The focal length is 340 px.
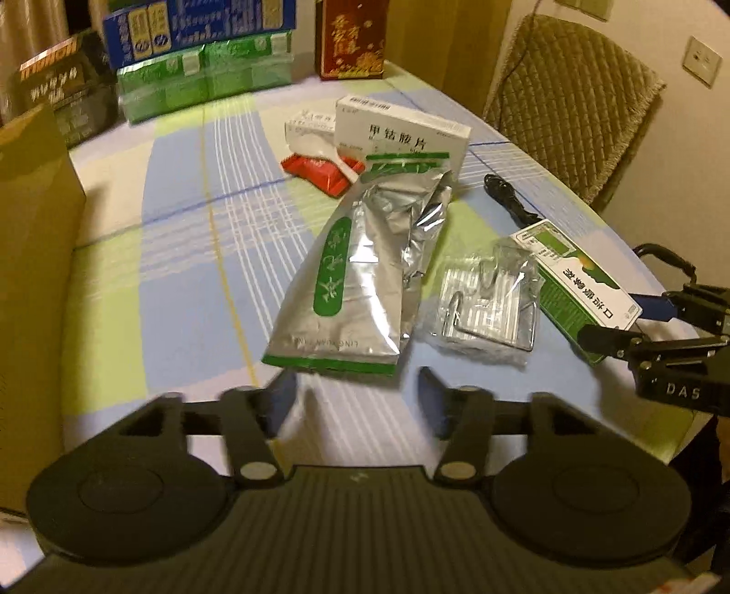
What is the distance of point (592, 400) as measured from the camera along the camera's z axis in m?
0.186

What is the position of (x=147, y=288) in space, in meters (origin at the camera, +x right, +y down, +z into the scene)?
(-0.159, -0.002, 0.222)

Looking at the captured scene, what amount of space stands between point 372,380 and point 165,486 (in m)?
0.151

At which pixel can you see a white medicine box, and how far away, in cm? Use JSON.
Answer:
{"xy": [402, 133], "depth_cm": 26.8}

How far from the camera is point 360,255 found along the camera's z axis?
7.52 inches

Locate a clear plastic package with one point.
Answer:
(483, 307)

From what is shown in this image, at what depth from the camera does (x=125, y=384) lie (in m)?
0.175

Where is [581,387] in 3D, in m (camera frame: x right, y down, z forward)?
(0.155, 0.067, 0.192)

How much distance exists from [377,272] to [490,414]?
0.115m

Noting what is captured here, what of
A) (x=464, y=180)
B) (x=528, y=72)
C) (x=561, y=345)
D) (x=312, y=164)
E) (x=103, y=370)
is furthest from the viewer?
(x=528, y=72)

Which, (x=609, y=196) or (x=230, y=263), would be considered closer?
(x=230, y=263)

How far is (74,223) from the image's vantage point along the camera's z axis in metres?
0.243

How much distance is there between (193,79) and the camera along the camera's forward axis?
0.376 meters

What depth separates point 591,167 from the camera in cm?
61.3

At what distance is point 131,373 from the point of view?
0.180 m

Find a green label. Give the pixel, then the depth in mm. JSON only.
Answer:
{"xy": [332, 268], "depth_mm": 191}

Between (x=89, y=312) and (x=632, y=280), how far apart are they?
485mm

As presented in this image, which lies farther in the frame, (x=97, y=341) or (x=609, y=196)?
(x=609, y=196)

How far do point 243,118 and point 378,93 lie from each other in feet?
0.670

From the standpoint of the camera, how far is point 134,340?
194 mm

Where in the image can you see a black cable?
(507, 200)

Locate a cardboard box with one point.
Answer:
[31, 274]
